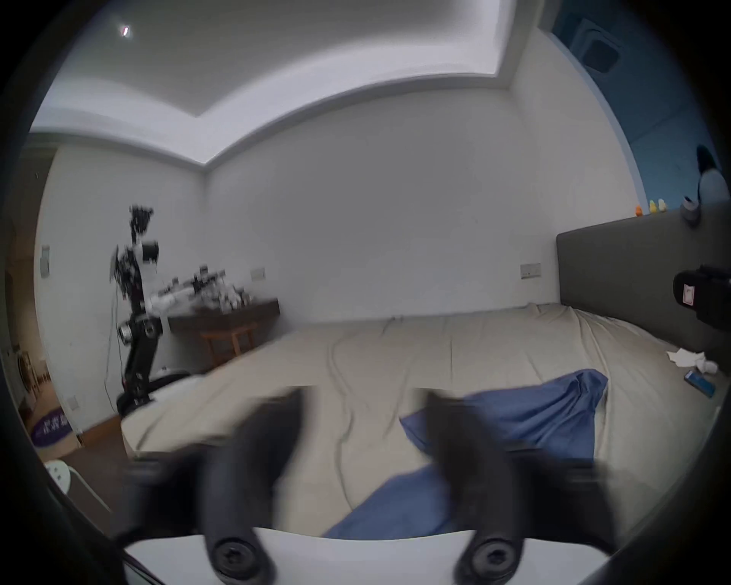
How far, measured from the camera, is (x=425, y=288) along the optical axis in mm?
1454

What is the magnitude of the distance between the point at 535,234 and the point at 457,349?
1118 mm

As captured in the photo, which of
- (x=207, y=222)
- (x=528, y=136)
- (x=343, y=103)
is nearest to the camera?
(x=528, y=136)

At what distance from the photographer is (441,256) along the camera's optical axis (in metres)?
1.402

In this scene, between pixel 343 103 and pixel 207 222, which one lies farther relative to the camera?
pixel 207 222

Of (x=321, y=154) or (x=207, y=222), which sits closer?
(x=321, y=154)

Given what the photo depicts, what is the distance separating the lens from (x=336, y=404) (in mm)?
564

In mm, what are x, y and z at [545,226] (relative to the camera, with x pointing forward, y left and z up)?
(1171, -1307, 492)

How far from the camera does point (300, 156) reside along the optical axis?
5.079 feet

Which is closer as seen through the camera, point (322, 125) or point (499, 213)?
point (499, 213)

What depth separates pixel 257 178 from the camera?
1669 mm

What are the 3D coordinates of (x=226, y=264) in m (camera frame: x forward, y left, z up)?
(1.863, 1.392, 0.287)

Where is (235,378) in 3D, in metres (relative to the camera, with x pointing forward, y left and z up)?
(0.755, 0.542, -0.353)

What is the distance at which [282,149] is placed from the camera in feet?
5.182

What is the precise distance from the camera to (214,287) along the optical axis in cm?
138.8

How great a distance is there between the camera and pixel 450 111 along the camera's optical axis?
3.985ft

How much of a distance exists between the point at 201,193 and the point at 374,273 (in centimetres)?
217.2

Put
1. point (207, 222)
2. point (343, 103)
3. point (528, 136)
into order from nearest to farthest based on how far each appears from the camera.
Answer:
1. point (528, 136)
2. point (343, 103)
3. point (207, 222)

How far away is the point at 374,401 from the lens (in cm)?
55.9

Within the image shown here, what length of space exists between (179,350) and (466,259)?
2560 millimetres

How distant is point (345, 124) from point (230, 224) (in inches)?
55.90

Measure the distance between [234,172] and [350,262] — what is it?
1612 millimetres

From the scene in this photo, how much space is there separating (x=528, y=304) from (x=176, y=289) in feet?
7.614
